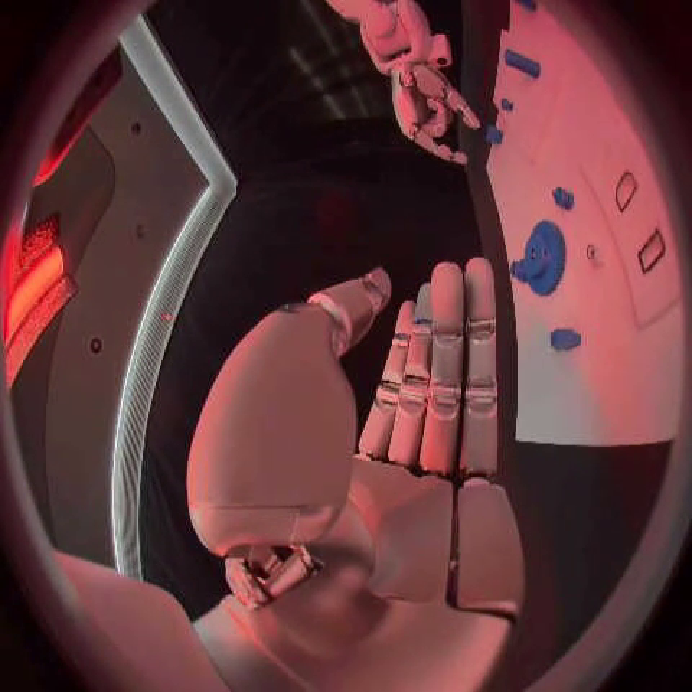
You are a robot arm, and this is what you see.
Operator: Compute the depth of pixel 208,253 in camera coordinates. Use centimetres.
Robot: Around 110.5 centimetres
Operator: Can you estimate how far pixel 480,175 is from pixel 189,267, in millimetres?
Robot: Around 1582 millimetres
